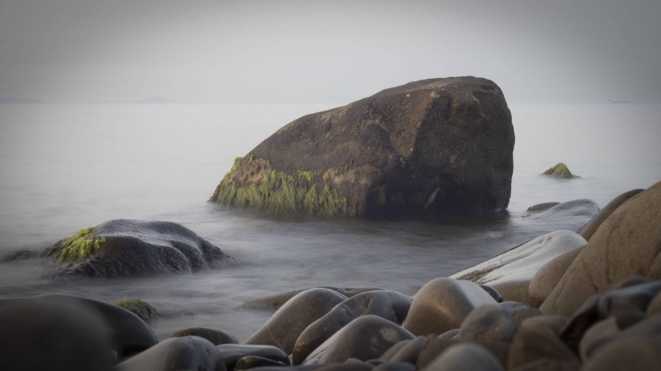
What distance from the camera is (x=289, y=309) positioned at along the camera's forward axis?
4.48 meters

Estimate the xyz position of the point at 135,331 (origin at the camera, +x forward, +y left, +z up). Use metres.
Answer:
(4.14, 1.47, -1.10)

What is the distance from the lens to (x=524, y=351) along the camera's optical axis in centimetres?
186

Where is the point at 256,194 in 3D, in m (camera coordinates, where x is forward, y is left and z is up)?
(12.30, 1.67, -0.20)

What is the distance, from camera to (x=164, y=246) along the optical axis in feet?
24.7

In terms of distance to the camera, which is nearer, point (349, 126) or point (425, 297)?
point (425, 297)

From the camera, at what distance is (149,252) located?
7336 millimetres

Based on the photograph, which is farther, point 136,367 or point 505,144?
point 505,144

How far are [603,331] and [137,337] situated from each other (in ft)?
11.0

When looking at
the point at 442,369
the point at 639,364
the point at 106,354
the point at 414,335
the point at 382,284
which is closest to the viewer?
the point at 639,364

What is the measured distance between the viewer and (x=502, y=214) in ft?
38.5

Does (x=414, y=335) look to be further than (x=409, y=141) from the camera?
No

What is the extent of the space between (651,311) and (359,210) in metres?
9.29

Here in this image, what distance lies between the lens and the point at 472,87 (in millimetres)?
11148

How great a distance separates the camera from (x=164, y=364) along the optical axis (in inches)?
117

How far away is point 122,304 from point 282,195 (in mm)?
6471

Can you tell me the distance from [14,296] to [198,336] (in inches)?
175

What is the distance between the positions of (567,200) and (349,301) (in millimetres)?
13162

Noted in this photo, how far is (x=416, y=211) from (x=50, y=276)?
683 centimetres

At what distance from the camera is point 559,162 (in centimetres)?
2359

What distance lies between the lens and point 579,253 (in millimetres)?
3535

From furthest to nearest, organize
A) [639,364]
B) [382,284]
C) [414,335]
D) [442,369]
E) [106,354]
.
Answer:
[382,284] > [414,335] > [106,354] > [442,369] > [639,364]

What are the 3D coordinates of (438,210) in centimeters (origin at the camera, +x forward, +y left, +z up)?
(1134, -223, -52)
